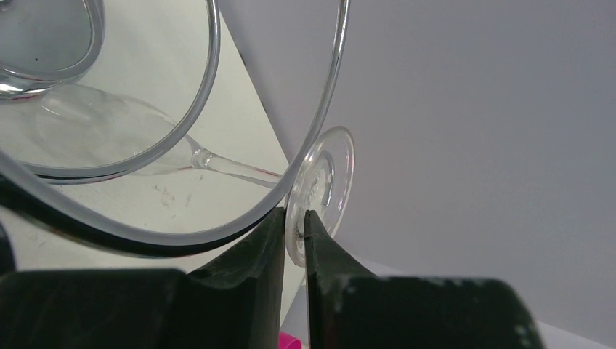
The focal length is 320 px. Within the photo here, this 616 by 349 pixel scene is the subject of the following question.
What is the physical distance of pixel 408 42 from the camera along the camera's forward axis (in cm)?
31.7

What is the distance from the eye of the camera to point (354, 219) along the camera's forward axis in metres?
0.715

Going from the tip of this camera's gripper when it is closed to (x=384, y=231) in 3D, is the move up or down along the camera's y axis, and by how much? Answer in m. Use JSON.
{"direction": "down", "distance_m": 0.100}

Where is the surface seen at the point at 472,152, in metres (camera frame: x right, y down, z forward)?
(0.211, -0.033, 0.397)

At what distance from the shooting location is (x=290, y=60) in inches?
16.20

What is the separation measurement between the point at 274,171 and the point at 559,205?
0.427 meters

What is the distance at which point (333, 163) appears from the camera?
16.2 centimetres

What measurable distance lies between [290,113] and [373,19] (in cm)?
21.5

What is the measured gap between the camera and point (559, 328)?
0.689m

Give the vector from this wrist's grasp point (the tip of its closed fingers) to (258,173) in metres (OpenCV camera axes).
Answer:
(-0.075, -0.025, 0.375)

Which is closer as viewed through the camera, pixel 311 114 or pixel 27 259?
pixel 27 259

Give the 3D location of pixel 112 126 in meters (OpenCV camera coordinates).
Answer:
(-0.186, -0.050, 0.300)

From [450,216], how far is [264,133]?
343 mm

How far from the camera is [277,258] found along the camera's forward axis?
0.089 metres

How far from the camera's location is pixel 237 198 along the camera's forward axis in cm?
49.8

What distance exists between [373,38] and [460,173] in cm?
22.8

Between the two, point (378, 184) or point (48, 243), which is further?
point (378, 184)

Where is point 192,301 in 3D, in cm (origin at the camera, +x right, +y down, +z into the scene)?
(-1.3, 1.4, 3.6)

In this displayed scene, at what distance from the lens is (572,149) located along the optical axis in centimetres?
32.9

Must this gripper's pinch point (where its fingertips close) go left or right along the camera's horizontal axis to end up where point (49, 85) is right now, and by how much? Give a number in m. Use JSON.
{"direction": "left", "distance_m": 0.197}

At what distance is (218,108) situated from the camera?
418 millimetres

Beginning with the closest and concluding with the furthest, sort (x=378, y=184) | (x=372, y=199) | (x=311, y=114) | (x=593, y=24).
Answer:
(x=593, y=24) < (x=311, y=114) < (x=378, y=184) < (x=372, y=199)

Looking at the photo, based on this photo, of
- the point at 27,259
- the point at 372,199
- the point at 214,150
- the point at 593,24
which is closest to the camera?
the point at 593,24

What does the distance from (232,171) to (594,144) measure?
0.432 m

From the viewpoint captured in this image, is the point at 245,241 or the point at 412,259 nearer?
the point at 245,241

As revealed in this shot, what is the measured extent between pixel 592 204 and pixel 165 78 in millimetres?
519

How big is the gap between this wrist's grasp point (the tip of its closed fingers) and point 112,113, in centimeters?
24.6
